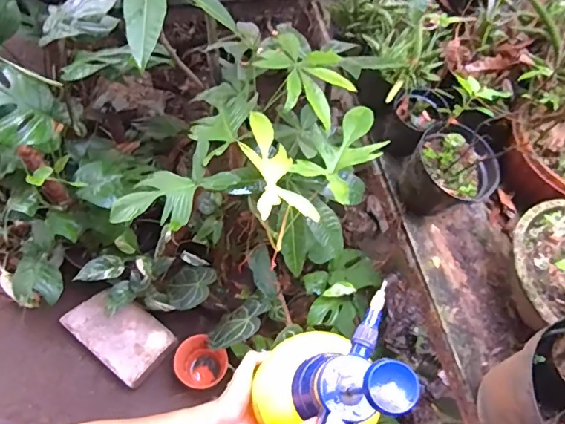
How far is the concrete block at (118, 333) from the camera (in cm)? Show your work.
Opposite edges: (81, 302), (154, 368)
Physical span ≈ 30.5 cm
Span in the image = √((154 - 81)² + (368 - 302)²) = 98 px
Focal length ≈ 460 px
Depth = focal length · physical span / span in the image = 460 · 30.5 / 98 = 143.2 cm
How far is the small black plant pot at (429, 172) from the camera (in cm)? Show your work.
Opposite edges: (398, 176), (500, 176)
Physical span ≈ 21.1 cm
Span in the image = 500 - 398 = 102 px
Depth = focal length · physical span / span in the image = 460 · 21.1 / 102 = 95.2 cm
